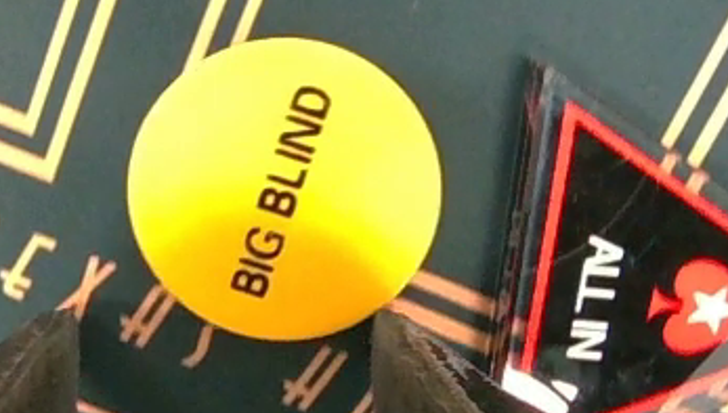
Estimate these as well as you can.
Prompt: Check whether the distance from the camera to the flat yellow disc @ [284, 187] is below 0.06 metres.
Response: no

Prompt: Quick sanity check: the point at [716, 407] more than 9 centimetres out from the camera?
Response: yes

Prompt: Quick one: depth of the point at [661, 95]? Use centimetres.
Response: 14 centimetres, roughly.

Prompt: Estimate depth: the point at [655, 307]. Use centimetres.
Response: Maybe 15 centimetres.

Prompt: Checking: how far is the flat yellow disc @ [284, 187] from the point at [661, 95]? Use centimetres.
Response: approx 6 centimetres

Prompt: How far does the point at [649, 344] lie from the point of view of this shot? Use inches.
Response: Looks like 6 inches.

